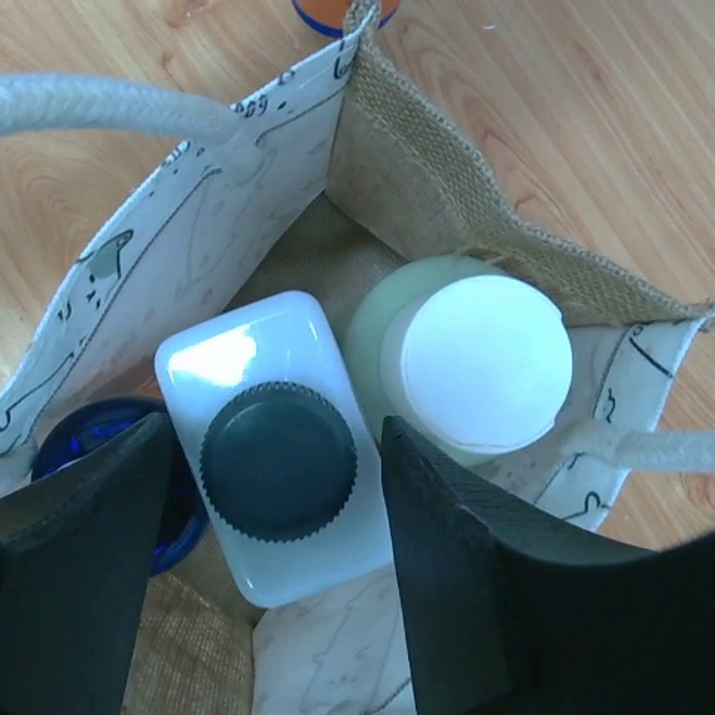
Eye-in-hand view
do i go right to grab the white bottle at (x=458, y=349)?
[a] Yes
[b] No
a
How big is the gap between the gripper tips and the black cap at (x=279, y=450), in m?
0.020 metres.
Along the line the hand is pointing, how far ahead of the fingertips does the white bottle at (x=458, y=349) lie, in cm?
1.6 centimetres.
